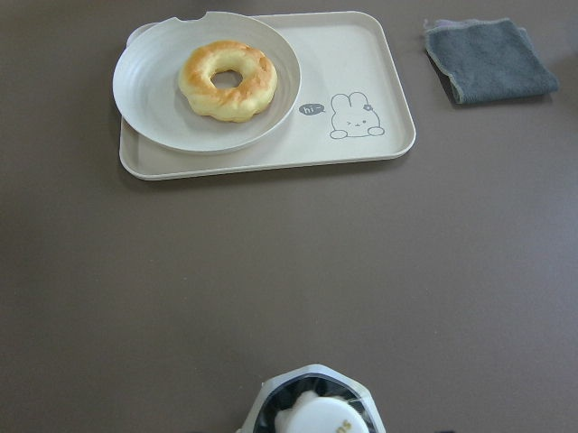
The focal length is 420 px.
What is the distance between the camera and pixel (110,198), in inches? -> 16.1 inches.
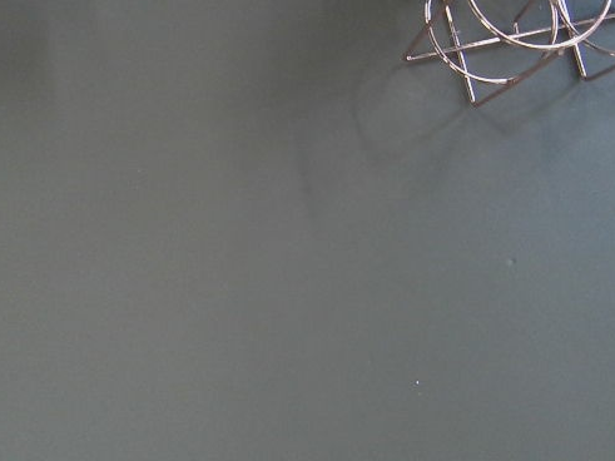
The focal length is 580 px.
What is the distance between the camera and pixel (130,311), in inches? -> 15.3 inches.
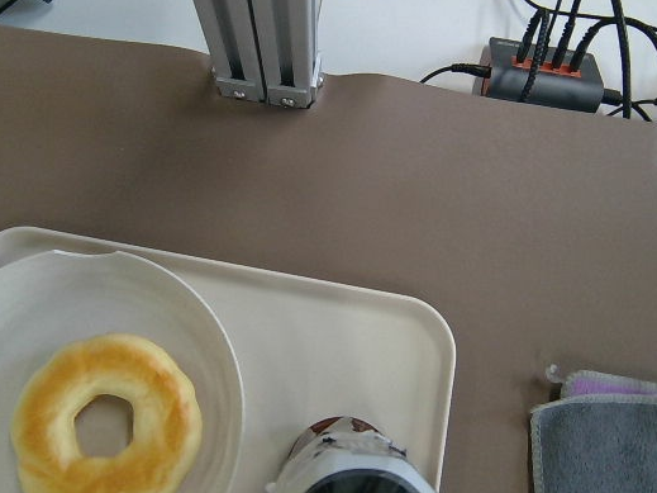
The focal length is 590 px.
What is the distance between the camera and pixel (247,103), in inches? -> 15.8 inches.
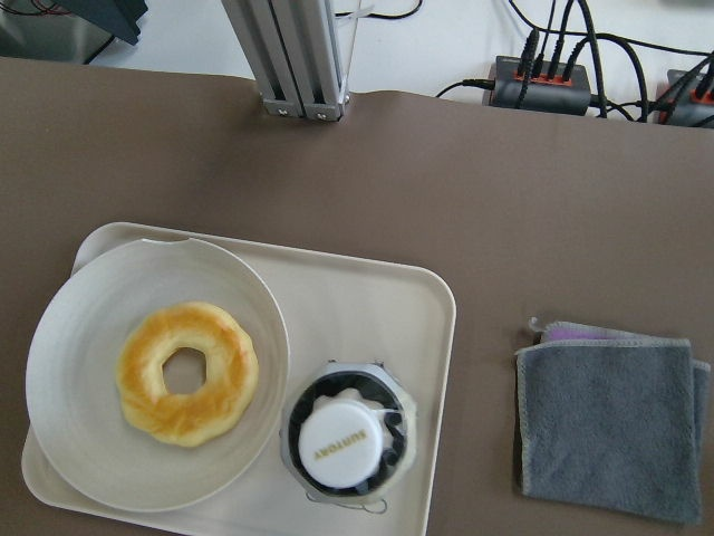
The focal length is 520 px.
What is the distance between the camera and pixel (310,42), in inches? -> 13.7 inches.
